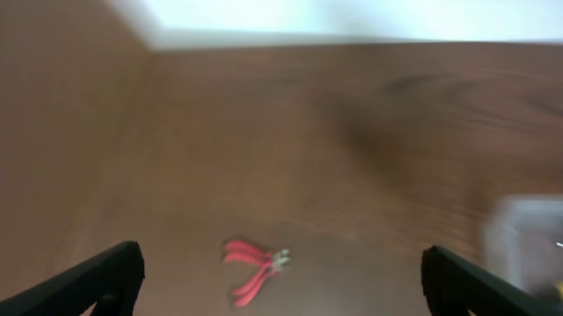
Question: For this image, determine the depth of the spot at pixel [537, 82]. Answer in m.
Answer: Estimated at 0.412 m.

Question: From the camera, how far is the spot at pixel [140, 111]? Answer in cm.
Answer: I'd estimate 57.8 cm.

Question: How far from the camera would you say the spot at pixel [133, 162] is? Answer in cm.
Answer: It's 53.9 cm away.

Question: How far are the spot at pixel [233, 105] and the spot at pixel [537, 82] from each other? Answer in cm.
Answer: ~47.7 cm

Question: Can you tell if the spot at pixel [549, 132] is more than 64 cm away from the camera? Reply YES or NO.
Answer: NO.

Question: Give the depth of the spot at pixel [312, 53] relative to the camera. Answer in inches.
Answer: Close to 20.6 in.

